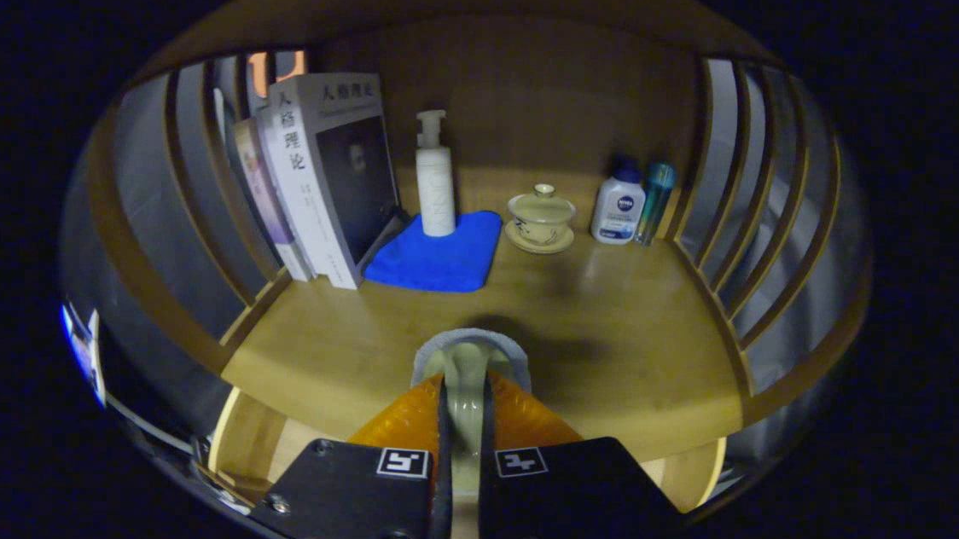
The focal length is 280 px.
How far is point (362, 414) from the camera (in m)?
0.177
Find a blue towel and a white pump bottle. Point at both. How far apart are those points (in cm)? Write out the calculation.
Blue towel: pixel (425, 263), depth: about 30.0 cm
White pump bottle: pixel (433, 154), depth: about 29.6 cm
Offset across the image: about 14.7 cm
Depth offset = 30.0 - 29.6 = 0.4 cm
Total distance = sqrt(offset across the image^2 + depth offset^2) = sqrt(14.7^2 + 0.4^2) = 14.7 cm
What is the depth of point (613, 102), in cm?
24.0
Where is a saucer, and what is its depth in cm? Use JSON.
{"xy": [558, 246], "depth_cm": 32.4}
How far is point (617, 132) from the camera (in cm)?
26.9
